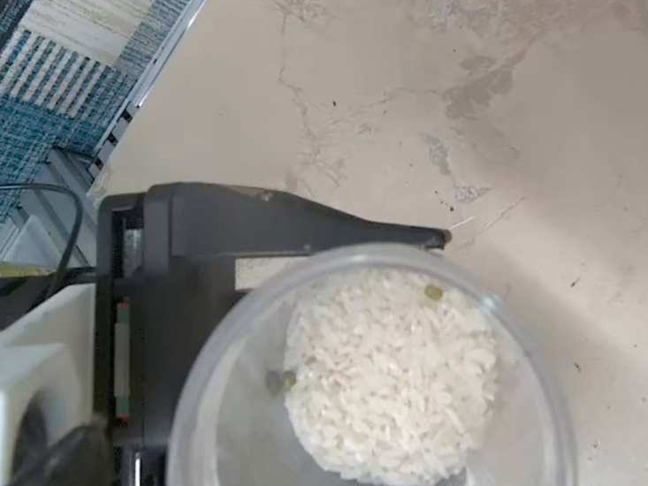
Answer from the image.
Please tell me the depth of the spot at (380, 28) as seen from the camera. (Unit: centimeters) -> Approximately 49.7 cm.
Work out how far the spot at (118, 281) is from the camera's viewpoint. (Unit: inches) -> Approximately 7.4 in.
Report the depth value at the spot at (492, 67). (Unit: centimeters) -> Approximately 43.5 cm.
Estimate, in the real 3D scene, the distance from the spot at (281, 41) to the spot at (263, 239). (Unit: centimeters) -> Approximately 41.7 cm.
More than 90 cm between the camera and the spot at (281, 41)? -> No.
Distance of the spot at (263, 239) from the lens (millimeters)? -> Approximately 181 mm.
